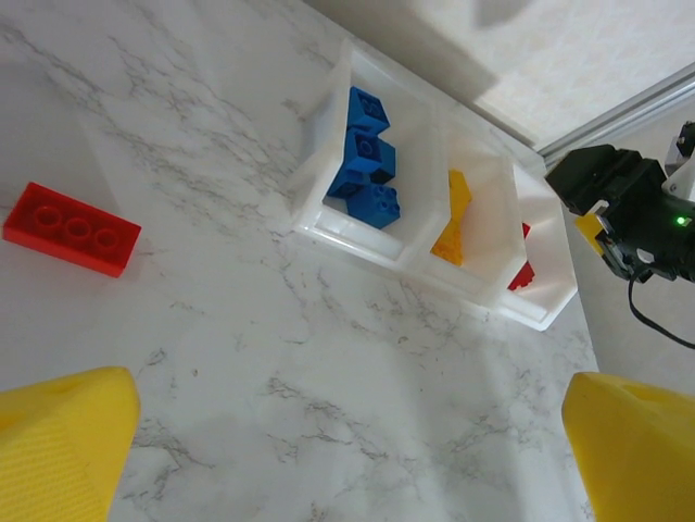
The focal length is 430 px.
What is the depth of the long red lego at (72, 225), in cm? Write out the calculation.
Actual span ≈ 3.5 cm
Endpoints: (60, 258), (82, 203)
Apparent span = √((82 - 60)² + (258 - 203)²) = 59 px
Distance = focal length × actual span / apparent span = 430 × 3.5 / 59 = 25.5 cm
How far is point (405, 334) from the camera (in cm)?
41.6
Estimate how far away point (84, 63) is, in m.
0.31
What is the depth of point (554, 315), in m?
0.52
